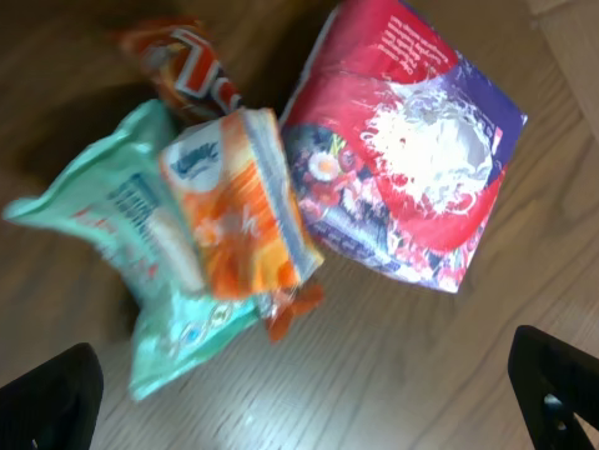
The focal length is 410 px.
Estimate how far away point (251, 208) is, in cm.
16.1
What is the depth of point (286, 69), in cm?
23.6
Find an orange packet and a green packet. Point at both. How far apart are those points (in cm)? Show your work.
Orange packet: pixel (221, 163), depth ≈ 16.0 cm
Green packet: pixel (107, 201), depth ≈ 17.0 cm
Gap across the image ≈ 5.2 cm
Depth gap = 17.0 - 16.0 = 1.0 cm
Straight-line distance = √(gap across the image² + depth gap²) = √(5.2² + 1.0²) = 5.3 cm
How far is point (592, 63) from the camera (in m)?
0.33
